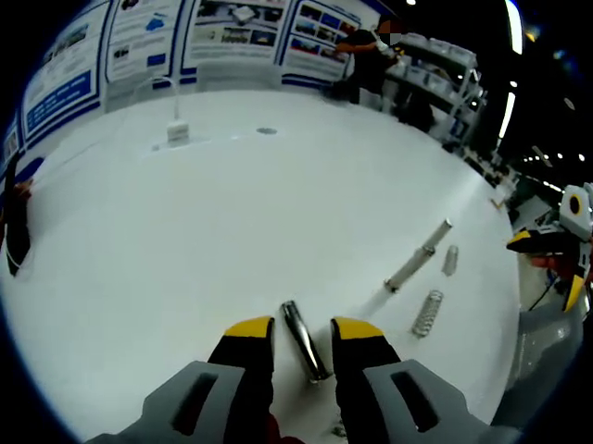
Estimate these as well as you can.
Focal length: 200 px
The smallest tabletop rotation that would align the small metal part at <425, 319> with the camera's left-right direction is 46°.
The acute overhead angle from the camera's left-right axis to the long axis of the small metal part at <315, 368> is 66°.
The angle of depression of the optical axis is 44°.
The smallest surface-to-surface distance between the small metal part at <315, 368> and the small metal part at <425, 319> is 9 cm.
